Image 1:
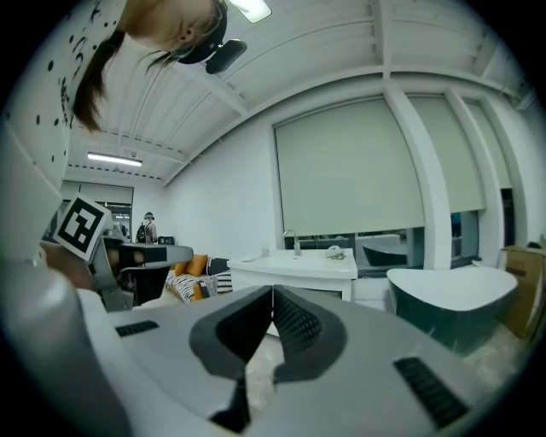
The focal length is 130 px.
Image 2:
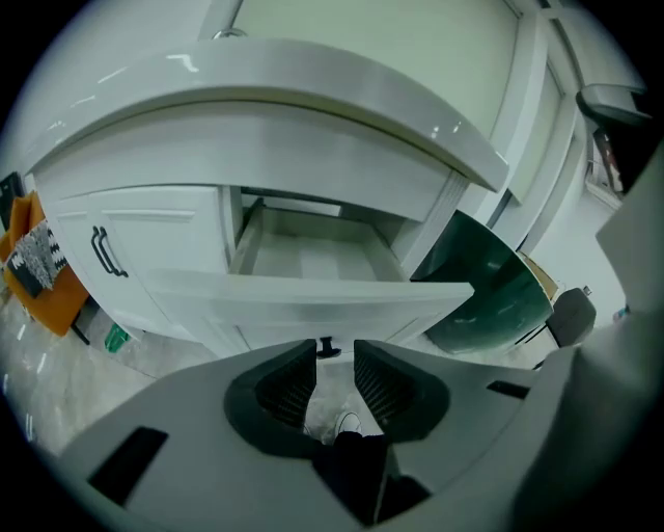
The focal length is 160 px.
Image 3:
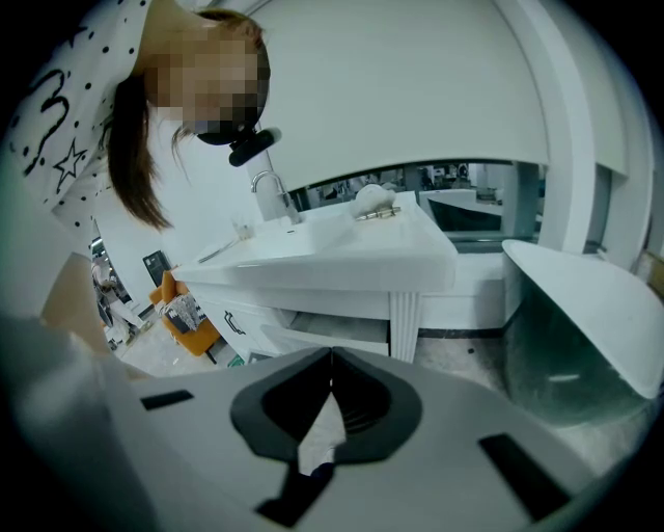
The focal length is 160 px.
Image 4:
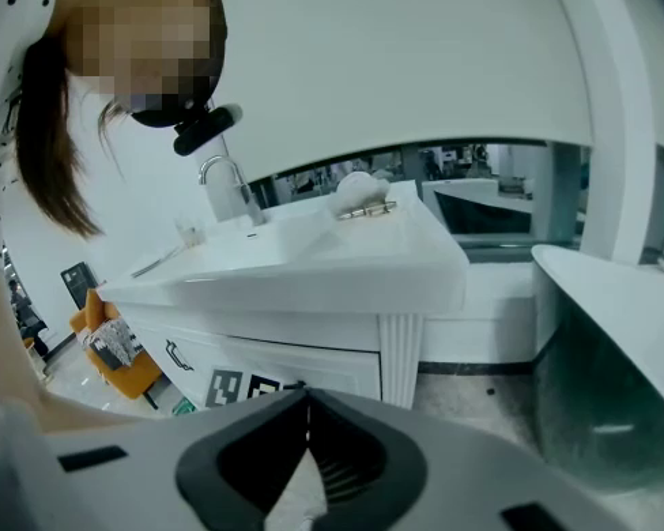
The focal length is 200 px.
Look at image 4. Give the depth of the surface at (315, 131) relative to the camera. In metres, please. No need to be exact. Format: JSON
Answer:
{"answer_m": 0.7}
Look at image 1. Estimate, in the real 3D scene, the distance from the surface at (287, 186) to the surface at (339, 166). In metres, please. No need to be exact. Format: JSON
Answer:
{"answer_m": 0.6}
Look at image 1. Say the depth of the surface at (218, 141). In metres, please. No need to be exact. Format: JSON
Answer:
{"answer_m": 2.0}
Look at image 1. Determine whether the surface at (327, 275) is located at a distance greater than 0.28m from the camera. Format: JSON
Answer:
{"answer": true}
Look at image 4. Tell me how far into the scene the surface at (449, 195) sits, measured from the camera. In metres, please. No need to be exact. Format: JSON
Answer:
{"answer_m": 1.3}
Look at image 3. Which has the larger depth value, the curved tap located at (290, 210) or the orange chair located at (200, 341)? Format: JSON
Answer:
{"answer": "orange chair"}
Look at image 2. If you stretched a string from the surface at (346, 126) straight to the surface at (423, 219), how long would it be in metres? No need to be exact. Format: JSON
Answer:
{"answer_m": 0.2}
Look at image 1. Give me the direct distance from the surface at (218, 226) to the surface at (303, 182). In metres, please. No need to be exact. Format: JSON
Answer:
{"answer_m": 1.4}
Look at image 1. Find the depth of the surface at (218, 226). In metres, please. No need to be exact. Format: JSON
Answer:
{"answer_m": 1.9}
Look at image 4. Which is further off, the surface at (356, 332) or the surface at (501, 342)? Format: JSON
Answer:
{"answer": "surface at (501, 342)"}
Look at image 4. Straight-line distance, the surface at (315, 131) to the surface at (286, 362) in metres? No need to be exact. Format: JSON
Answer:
{"answer_m": 0.8}
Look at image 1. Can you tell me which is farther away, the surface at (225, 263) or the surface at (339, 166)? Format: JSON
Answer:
{"answer": "surface at (225, 263)"}
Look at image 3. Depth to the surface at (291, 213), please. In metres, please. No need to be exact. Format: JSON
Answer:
{"answer_m": 0.6}
